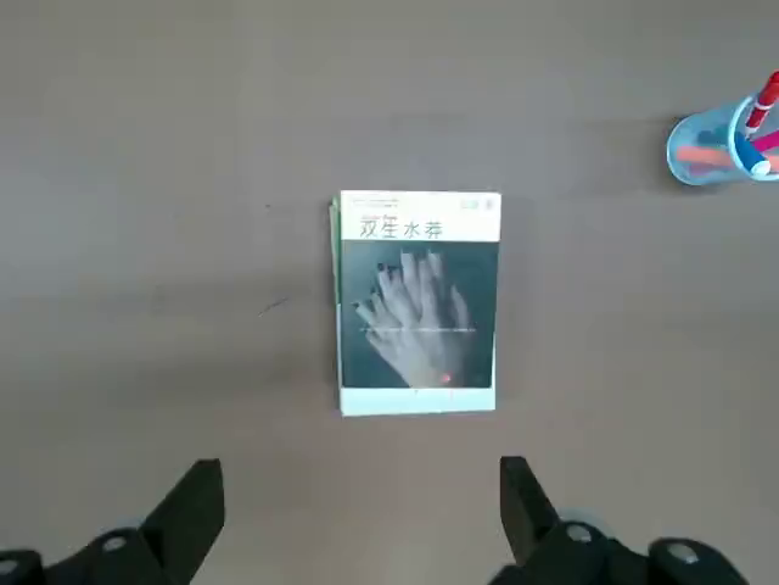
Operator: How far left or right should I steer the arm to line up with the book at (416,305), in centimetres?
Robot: right by 3.5
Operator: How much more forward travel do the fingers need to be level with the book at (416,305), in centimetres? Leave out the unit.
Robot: 35.1
